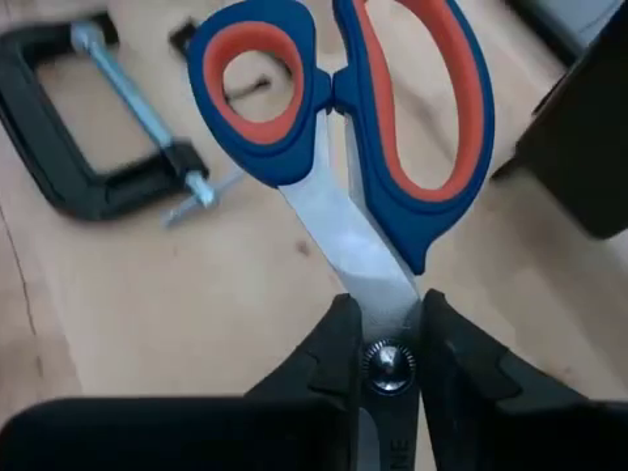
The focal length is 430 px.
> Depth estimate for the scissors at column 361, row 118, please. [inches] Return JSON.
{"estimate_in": 3.8}
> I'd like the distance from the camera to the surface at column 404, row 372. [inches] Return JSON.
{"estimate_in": 3.7}
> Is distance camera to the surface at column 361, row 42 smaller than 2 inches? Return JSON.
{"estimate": false}
